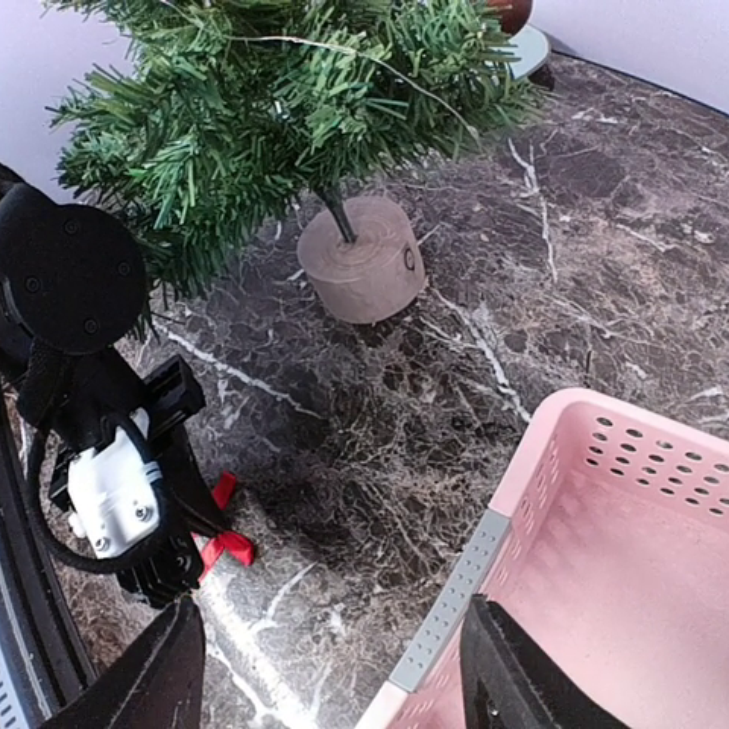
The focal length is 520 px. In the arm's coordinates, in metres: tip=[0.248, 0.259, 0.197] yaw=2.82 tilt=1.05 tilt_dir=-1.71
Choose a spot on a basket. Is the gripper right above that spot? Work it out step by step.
Basket: pixel (679, 503)
Going straight down, the gripper lands at: (419, 643)
Gap right in the picture ≈ 0.133 m
Gap up in the picture ≈ 0.052 m
Picture right, in the arm's axes = (cos(yaw), sin(yaw)) = (cos(2.82), sin(2.82)) = (-0.949, 0.316)
Picture up, in the arm's axes = (-sin(yaw), cos(yaw)) = (-0.316, -0.949)
Move = gap right · picture right + gap up · picture up = 0.133 · (-0.949, 0.316) + 0.052 · (-0.316, -0.949) = (-0.143, -0.007) m
Target = tip + move = (0.248, 0.259) + (-0.143, -0.007) = (0.105, 0.252) m
Distance to move = √((-0.143)² + (-0.007)²) = 0.143 m
Lined up (within 0.02 m)? 0.143 ≥ 0.02, so no
